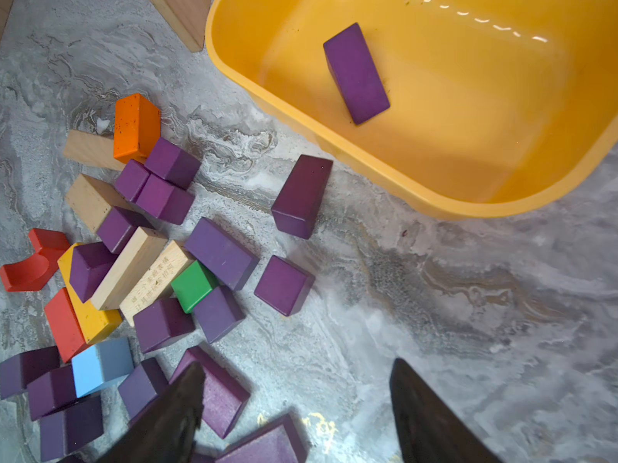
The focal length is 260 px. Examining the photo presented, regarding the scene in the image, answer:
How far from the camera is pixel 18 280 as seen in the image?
0.245m

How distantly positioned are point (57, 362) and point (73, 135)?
0.216m

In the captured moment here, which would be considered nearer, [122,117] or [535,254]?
[535,254]

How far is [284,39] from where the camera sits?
0.786ft

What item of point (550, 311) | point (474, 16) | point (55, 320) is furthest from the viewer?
point (55, 320)

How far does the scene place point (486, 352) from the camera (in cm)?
17.2

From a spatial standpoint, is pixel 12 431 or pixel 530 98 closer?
pixel 530 98

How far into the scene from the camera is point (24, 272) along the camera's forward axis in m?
0.252

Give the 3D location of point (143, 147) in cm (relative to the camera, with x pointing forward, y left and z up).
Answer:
(23.7, 15.8, 7.5)

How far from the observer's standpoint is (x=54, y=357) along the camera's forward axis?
0.241 meters

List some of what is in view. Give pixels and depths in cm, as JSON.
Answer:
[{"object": "upright purple bar", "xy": [301, 196], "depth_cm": 19.8}, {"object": "lone purple cube", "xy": [282, 284], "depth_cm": 17.9}, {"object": "flat purple bar", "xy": [220, 395], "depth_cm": 19.1}]

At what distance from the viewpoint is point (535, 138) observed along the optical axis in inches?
7.09

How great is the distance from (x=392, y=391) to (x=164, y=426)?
76 millimetres

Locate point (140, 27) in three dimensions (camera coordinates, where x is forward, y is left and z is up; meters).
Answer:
(0.300, 0.206, 0.232)

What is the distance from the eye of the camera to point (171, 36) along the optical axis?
0.934 feet

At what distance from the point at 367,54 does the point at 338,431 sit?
0.256m

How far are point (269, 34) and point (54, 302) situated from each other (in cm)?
31.5

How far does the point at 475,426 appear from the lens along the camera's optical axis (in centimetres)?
16.7
